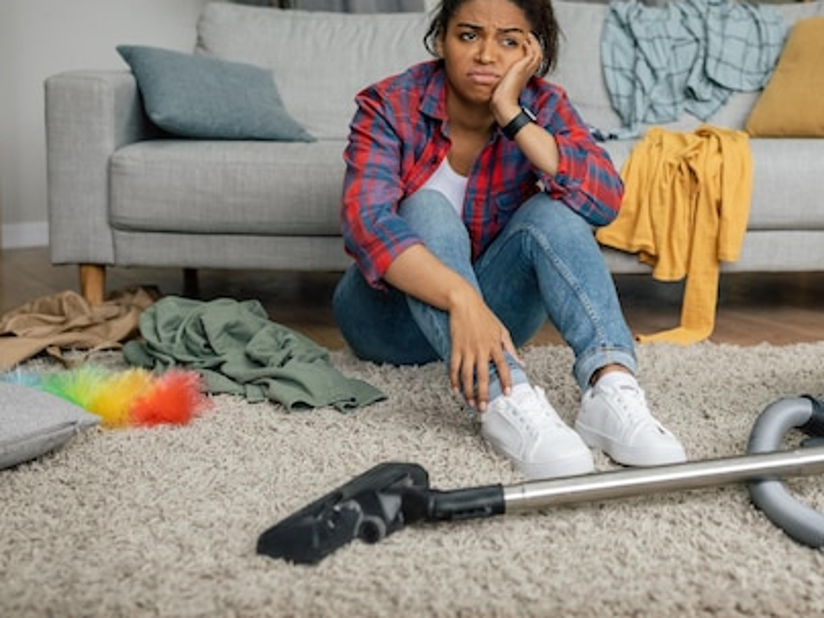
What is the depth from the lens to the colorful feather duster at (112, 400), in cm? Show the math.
Opposite edges: (0, 377), (203, 387)
Real size across the line of sight ≈ 31.6 cm
Size in pixels = √((203 - 0)² + (387 - 377)²) = 203 px
Focal length ≈ 1110 px
Depth = focal length × real size / size in pixels = 1110 × 31.6 / 203 = 172.8 cm
